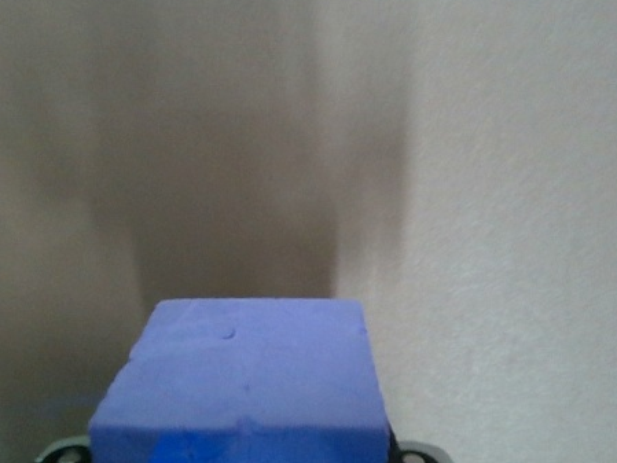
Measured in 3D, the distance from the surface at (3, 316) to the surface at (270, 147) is 5 in.
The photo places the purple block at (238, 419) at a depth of 4 in.
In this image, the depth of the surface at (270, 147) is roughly 7 in.
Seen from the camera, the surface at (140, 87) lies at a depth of 7 in.
